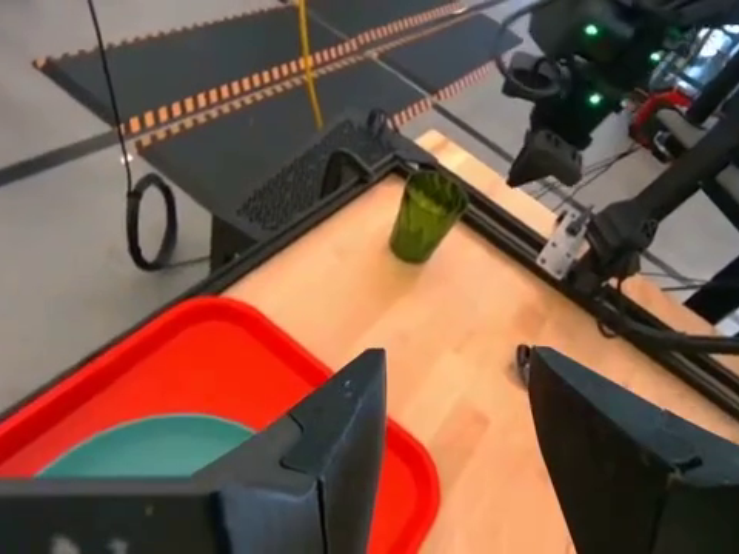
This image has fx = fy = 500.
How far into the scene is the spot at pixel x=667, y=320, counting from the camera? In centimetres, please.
78.0cm
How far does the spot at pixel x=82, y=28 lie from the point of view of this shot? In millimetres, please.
2121mm
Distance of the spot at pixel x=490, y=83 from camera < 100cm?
Nope
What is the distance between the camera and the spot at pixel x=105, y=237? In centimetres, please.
156.6cm
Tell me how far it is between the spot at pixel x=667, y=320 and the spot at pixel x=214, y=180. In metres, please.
1.485m
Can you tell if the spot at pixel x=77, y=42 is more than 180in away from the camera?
Nope
